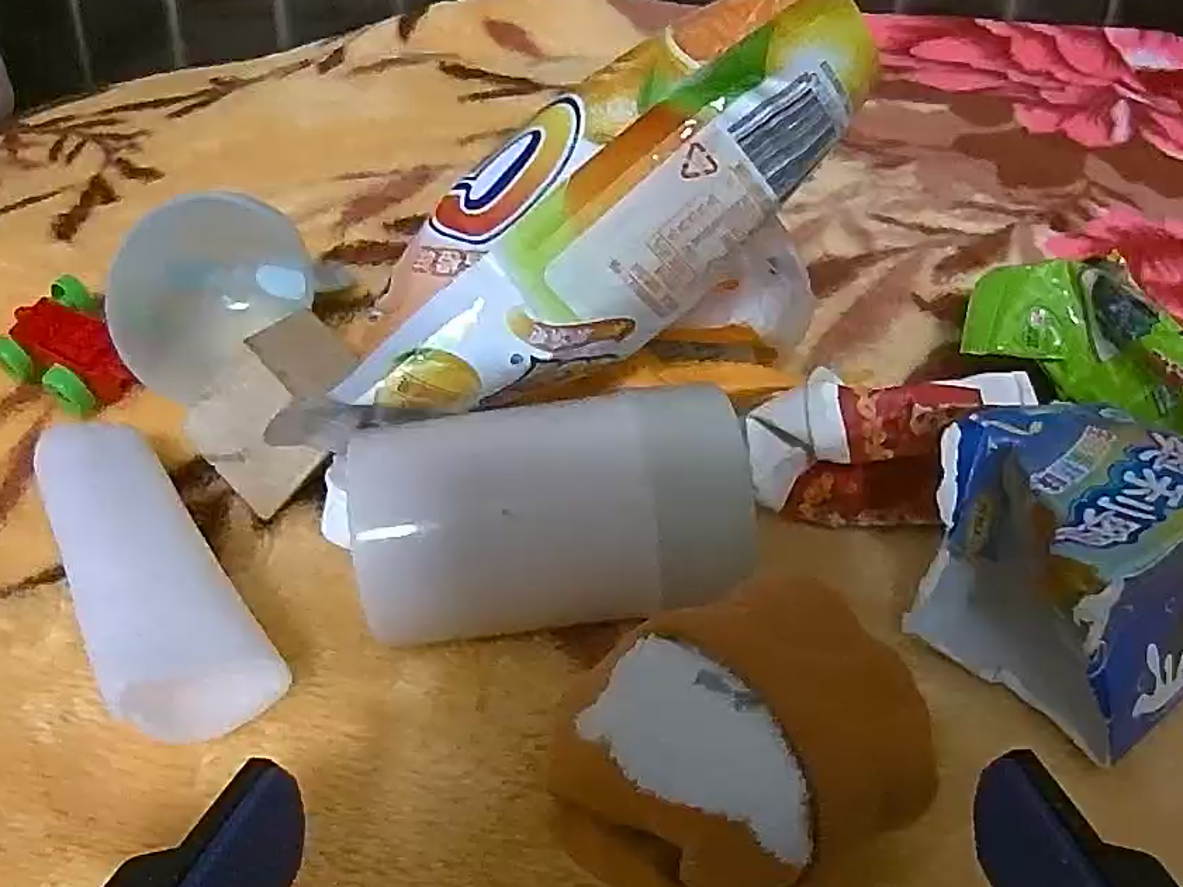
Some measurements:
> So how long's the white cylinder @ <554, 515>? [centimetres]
8cm
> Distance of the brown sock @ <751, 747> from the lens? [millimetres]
108mm
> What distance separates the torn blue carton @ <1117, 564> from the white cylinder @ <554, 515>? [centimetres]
10cm
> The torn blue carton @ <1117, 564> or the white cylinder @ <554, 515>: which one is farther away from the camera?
the white cylinder
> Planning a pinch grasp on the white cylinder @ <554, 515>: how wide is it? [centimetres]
4cm
